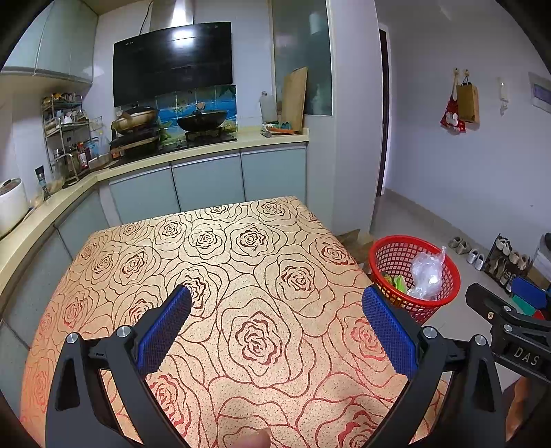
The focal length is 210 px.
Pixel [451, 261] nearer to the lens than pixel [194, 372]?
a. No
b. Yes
a
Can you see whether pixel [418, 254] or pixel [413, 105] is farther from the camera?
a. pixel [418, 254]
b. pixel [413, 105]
b
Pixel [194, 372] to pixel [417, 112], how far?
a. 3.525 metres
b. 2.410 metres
b
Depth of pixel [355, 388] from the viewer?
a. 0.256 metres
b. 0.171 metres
b
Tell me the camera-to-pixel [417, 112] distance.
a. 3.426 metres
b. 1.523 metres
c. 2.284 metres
b
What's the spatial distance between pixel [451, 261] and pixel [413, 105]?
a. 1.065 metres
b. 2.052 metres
b
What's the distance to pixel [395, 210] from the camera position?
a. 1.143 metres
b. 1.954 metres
b
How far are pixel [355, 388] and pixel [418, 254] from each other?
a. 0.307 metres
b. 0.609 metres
a
